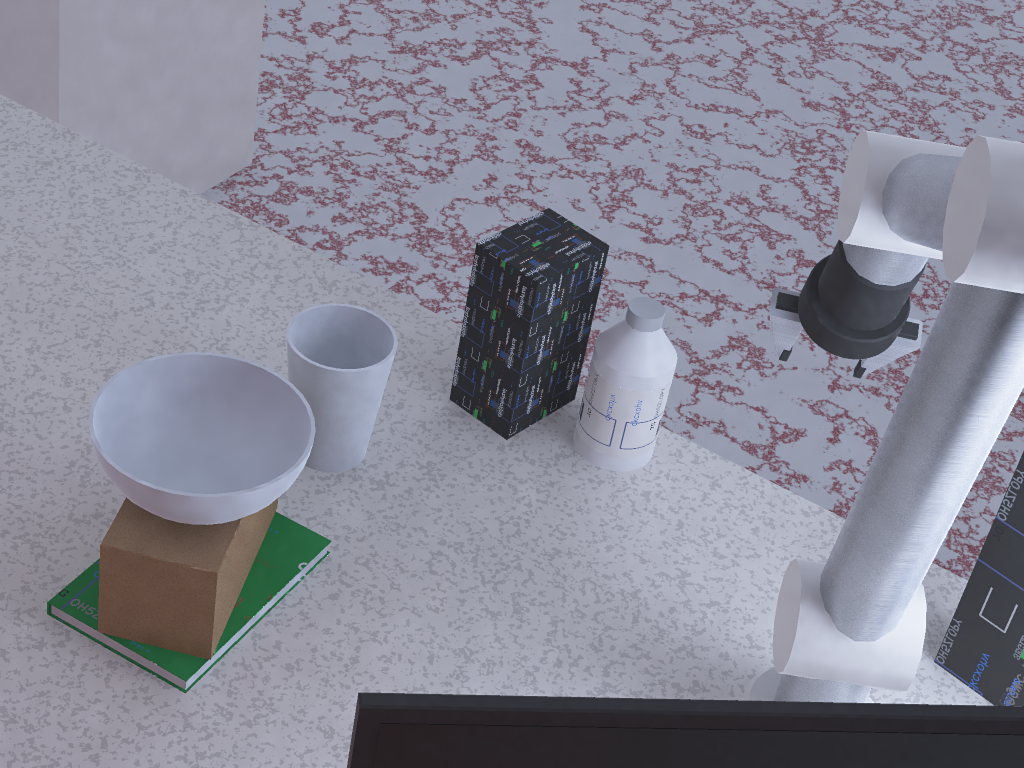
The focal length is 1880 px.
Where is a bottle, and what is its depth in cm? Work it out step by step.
Location: (626, 390)
Edge pixels: (588, 373), (667, 393)
Size in pixels = √((667 - 588)² + (393 - 373)²) = 81 px
Real size ≈ 6.7 cm
Distance from the camera = focal length × real size / size in pixels = 1880 × 6.7 / 81 = 155.5 cm
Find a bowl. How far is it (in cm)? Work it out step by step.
Location: (201, 435)
Edge pixels: (91, 438), (313, 438)
Size in pixels = 313 - 91 = 222 px
Real size ≈ 15.1 cm
Distance from the camera = focal length × real size / size in pixels = 1880 × 15.1 / 222 = 127.9 cm
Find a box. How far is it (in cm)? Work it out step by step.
Location: (527, 321)
Edge pixels: (500, 434), (550, 209)
Size in pixels = √((550 - 500)² + (434 - 209)²) = 230 px
Real size ≈ 19.3 cm
Distance from the camera = focal length × real size / size in pixels = 1880 × 19.3 / 230 = 157.8 cm
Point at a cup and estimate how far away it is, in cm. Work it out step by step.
Location: (336, 389)
Edge pixels: (288, 373), (380, 401)
Size in pixels = √((380 - 288)² + (401 - 373)²) = 96 px
Real size ≈ 7.5 cm
Distance from the camera = focal length × real size / size in pixels = 1880 × 7.5 / 96 = 146.9 cm
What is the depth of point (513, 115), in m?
3.700
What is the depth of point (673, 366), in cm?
151.9
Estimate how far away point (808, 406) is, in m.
3.104
